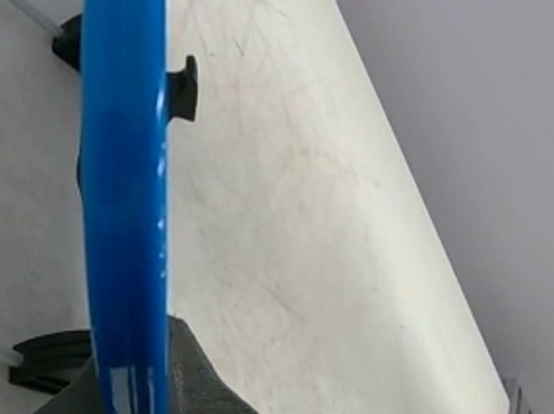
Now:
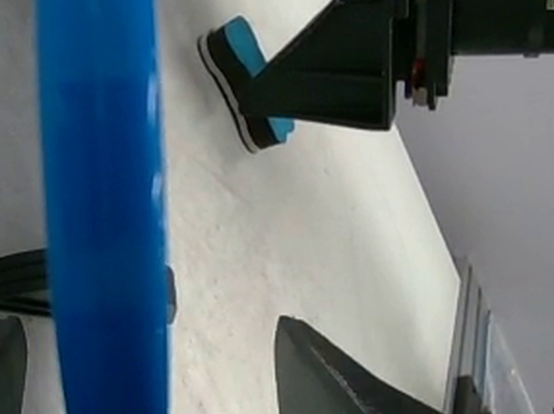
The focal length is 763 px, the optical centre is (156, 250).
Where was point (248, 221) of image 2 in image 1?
[295, 334]
